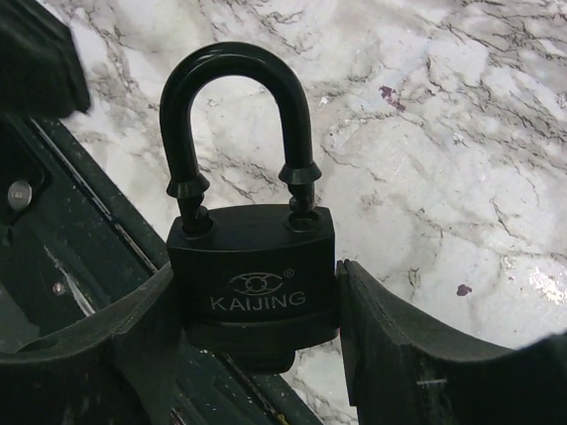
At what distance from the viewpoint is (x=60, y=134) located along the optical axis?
37.7cm

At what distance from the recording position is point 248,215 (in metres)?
0.133

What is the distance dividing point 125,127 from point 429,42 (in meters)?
0.265

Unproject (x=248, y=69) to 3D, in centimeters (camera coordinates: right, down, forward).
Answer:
(-0.9, -3.6, 9.9)

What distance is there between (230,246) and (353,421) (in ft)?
0.722

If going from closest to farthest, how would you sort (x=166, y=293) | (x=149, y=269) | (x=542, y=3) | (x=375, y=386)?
(x=375, y=386), (x=166, y=293), (x=542, y=3), (x=149, y=269)

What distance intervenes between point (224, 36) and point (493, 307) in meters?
0.297

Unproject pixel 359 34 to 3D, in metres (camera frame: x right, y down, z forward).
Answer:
(0.058, -0.137, 0.299)

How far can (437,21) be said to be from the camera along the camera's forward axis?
28.3 cm

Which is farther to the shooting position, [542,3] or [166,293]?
[542,3]

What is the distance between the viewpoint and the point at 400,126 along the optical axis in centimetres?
28.4

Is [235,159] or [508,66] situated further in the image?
[235,159]

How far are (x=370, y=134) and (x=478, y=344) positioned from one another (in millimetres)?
237

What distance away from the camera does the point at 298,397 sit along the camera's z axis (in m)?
0.288

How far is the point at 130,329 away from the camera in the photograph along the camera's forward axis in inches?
3.20

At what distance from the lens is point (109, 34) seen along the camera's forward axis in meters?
0.369

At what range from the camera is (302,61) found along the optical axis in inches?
12.21

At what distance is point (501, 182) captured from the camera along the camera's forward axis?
261 mm

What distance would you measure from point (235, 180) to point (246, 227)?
0.641 ft

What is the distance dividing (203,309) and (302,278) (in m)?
0.034

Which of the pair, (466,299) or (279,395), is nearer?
(466,299)

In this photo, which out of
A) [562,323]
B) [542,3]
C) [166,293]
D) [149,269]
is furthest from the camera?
[149,269]

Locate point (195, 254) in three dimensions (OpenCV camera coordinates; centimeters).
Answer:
(-2.7, 1.3, 11.8)
